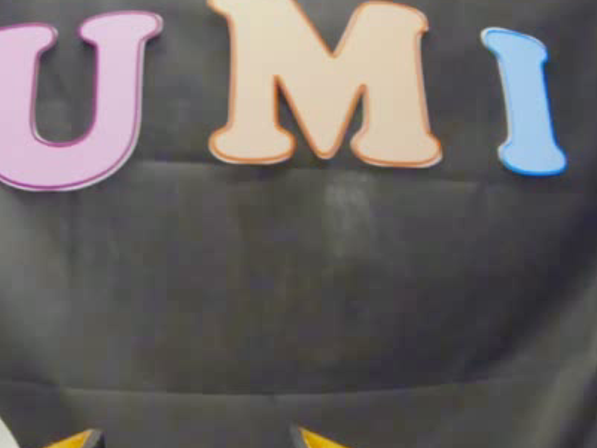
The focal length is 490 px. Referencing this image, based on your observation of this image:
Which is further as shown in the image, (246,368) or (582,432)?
(582,432)

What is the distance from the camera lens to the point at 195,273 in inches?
25.23

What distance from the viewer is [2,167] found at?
60.9 centimetres

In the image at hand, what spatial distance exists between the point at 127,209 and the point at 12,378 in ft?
1.088

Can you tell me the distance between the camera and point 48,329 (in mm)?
598

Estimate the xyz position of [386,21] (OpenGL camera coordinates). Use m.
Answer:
(0.144, 0.349, -0.674)

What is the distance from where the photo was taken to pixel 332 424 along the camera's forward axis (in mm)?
658

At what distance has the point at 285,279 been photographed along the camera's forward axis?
0.658 meters

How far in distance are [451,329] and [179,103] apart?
0.546 metres

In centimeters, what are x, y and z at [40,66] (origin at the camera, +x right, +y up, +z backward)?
(-37.5, 28.2, -62.6)

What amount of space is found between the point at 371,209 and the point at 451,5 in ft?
1.399

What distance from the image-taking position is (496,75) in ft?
2.359

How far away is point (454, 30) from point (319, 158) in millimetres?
349

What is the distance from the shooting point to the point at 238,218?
65.2cm

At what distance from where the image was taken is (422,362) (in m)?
0.692

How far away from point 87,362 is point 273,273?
0.297 m

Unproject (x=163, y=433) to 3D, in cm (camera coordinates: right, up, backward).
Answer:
(-18.2, -34.0, -60.9)

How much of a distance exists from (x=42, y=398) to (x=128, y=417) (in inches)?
5.15

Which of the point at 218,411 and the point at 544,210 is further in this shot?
the point at 544,210

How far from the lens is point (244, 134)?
2.098 feet
